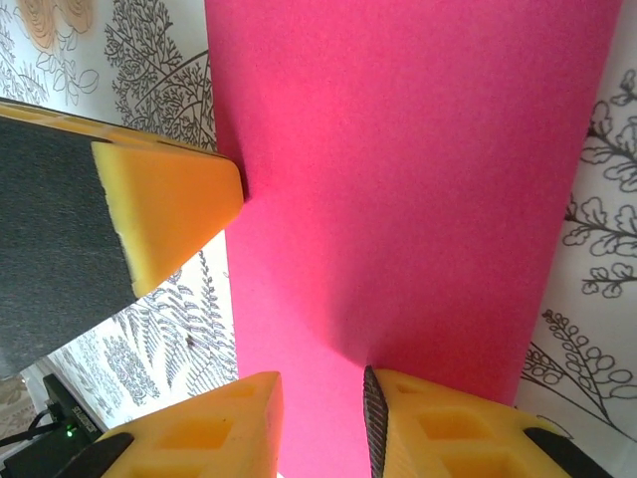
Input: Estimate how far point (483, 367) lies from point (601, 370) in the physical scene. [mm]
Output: roughly 21 mm
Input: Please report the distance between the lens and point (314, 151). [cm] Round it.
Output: roughly 9 cm
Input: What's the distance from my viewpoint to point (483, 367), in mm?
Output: roughly 82 mm
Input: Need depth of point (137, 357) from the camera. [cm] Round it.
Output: roughly 23 cm
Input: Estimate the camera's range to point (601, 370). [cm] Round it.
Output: roughly 7 cm
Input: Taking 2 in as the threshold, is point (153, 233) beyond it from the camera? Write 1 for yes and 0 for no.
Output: 1
